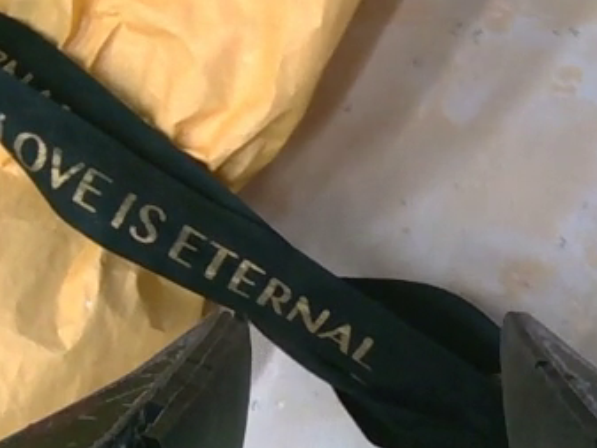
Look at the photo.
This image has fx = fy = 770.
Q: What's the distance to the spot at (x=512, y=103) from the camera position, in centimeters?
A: 21.4 centimeters, roughly.
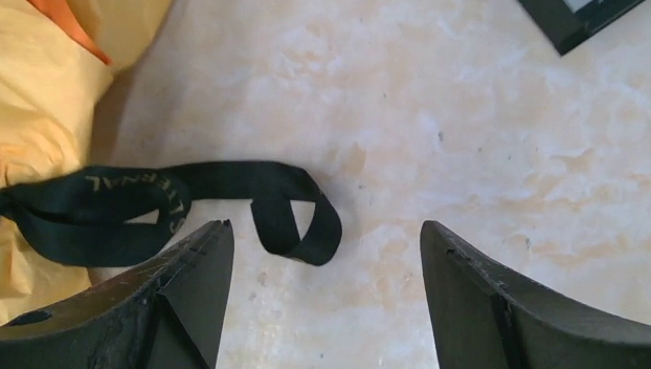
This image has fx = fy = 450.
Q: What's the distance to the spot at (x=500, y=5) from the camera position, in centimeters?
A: 29.3 centimeters, roughly.
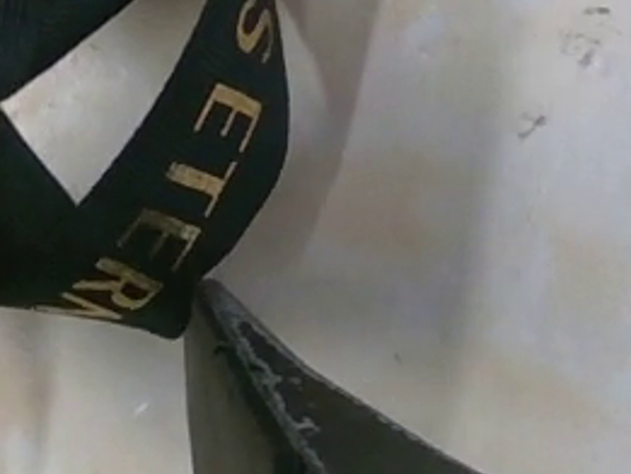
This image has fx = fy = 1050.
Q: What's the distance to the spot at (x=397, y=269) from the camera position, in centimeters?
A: 14.7 centimeters, roughly.
